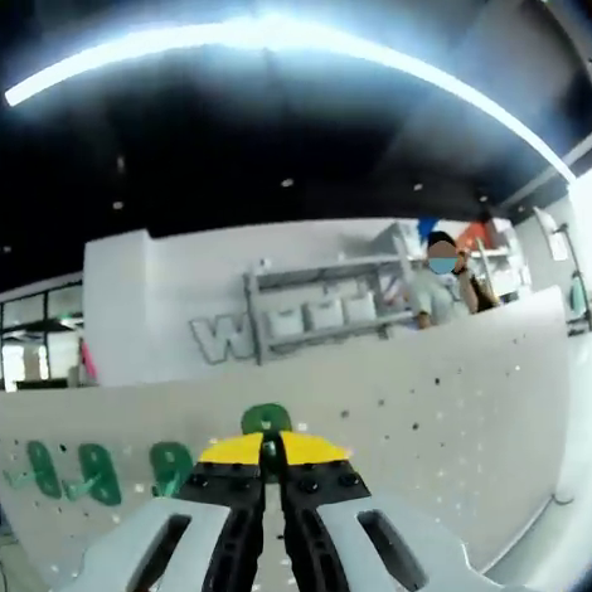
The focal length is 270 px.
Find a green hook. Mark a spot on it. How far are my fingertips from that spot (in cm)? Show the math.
Where the fingertips would meet: at (261, 411), depth ~ 12.4 cm
Green hook: at (265, 420), depth ~ 11.9 cm
Ahead = object depth - fingertip depth = 11.9 - 12.4 = -0.5 cm
Right of the fingertips ~ 0.2 cm
Down from the fingertips ~ 0.2 cm
Straight-line distance = sqrt(ahead**2 + right**2 + down**2) = sqrt((-0.5)**2 + 0.2**2 + 0.2**2) = 0.6 cm
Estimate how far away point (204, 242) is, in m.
2.66
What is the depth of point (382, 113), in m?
1.69
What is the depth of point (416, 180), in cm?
244.9
